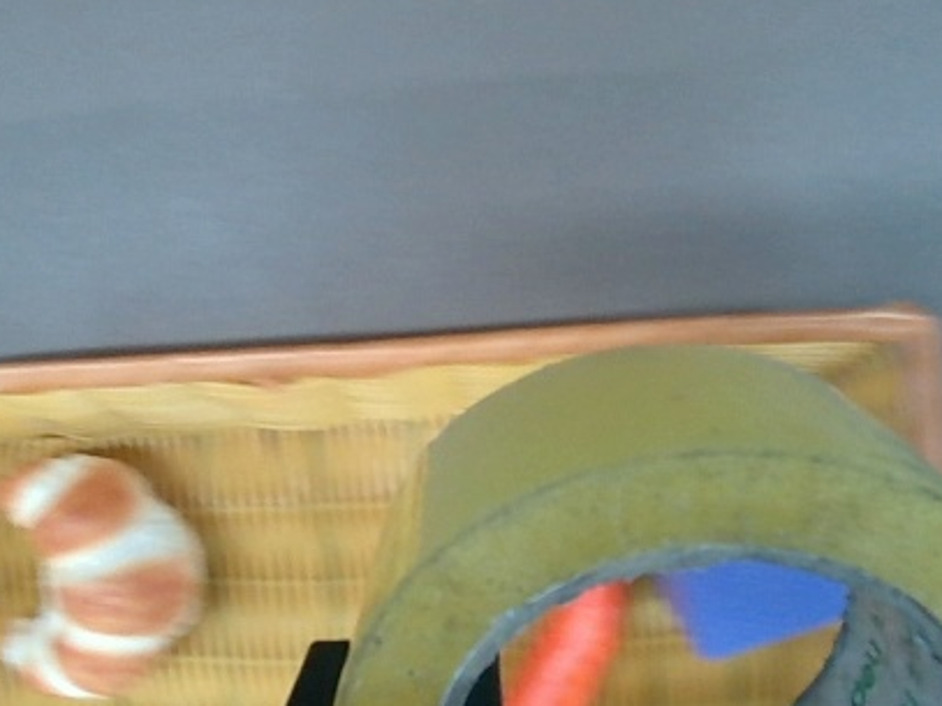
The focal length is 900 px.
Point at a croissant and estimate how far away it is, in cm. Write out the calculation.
Position in the image: (102, 572)
Opposite edges: (101, 698), (108, 460)
Apparent size = √((108 − 101)² + (698 − 460)²) = 238 px
Real size ≈ 9.3 cm
Distance from the camera = focal length × real size ÷ apparent size = 900 × 9.3 ÷ 238 = 35.2 cm
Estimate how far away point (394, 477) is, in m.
0.374
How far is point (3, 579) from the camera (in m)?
0.374
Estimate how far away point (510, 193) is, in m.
0.360
